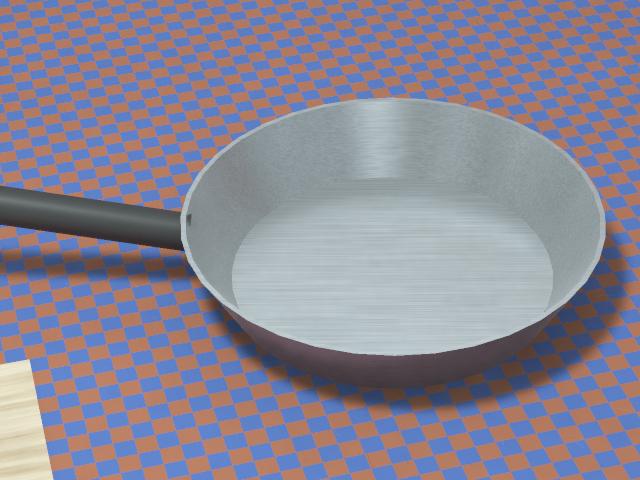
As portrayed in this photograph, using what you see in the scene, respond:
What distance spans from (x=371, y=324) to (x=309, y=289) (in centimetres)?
4.7

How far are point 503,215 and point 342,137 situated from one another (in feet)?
0.365

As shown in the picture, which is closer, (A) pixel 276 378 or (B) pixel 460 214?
(A) pixel 276 378

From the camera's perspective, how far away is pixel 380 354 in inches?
37.61

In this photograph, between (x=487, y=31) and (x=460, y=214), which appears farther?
(x=487, y=31)

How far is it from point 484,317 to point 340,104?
0.179 metres

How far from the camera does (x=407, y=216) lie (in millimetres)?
1115

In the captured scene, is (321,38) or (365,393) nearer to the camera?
(365,393)

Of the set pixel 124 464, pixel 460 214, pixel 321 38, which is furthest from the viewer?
pixel 321 38

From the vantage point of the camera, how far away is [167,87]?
1.240m

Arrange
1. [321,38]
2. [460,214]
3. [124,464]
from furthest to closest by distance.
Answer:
[321,38] > [460,214] > [124,464]

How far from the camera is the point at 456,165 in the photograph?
113.8 cm

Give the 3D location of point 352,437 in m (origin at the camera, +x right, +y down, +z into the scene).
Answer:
(0.017, 0.104, 0.972)

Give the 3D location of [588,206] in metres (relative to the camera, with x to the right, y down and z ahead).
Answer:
(0.154, -0.019, 1.061)

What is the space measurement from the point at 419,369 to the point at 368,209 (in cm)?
17.1

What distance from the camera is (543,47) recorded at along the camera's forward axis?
1270 millimetres

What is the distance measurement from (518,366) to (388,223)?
14.2 centimetres

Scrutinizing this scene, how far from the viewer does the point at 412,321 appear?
40.89 inches

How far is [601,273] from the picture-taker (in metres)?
1.075

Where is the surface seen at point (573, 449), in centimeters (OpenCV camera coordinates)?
(13.1, 10.9, 96.2)

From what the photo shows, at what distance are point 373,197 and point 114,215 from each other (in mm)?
172

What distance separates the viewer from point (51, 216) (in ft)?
3.419

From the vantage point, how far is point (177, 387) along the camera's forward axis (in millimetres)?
1005
